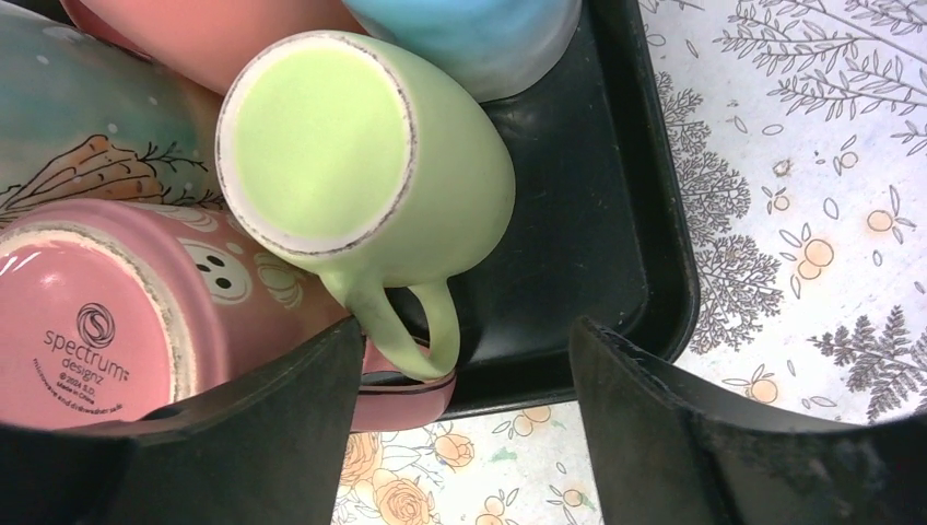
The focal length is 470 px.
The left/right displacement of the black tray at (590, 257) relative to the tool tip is 0.054m right.
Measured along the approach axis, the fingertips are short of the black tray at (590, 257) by 0.053m.
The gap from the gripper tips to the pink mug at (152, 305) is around 0.084m.
